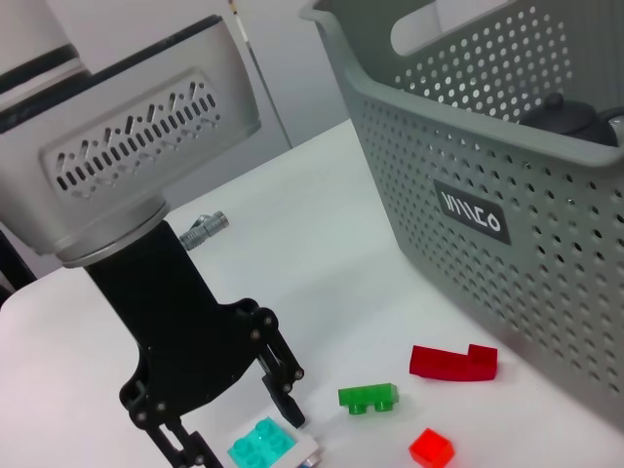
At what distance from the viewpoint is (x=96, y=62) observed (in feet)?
2.358

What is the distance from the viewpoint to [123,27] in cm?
71.4

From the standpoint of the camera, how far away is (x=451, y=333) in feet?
1.215

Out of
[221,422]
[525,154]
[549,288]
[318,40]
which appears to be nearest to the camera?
[525,154]

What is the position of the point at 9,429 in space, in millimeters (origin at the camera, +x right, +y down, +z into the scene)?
(-234, 146, 452)

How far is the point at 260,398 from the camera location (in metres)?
0.384

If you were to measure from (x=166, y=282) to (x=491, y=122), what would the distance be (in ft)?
0.498

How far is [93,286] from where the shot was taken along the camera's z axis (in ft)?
1.969

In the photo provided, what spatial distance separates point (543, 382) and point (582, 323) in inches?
3.05

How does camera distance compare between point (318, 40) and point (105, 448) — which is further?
point (318, 40)

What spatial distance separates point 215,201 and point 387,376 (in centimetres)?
36.4

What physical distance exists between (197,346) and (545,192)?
16.5 centimetres

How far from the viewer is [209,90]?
23.3 cm

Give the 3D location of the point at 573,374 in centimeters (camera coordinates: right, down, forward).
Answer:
(12.4, 6.6, 28.8)

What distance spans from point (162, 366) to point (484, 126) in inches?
6.83

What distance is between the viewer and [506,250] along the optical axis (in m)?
0.276

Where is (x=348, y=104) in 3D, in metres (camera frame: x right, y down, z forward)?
(0.020, -0.085, 0.377)

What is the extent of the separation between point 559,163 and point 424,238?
0.536 ft

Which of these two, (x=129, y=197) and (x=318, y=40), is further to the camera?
(x=318, y=40)

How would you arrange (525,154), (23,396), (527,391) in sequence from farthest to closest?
1. (23,396)
2. (527,391)
3. (525,154)

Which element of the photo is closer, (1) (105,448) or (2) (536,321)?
(2) (536,321)

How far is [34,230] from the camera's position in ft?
0.718

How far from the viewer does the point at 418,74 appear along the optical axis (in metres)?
0.434
